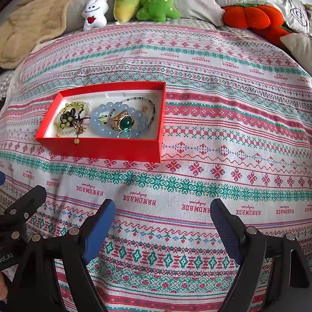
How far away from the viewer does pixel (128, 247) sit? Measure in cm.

14.7 cm

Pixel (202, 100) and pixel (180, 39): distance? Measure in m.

0.219 m

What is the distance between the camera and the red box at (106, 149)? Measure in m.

0.172 m

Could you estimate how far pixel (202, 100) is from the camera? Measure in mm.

225 mm

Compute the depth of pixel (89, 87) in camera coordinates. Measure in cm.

19.4 cm

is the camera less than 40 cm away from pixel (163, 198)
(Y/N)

Y

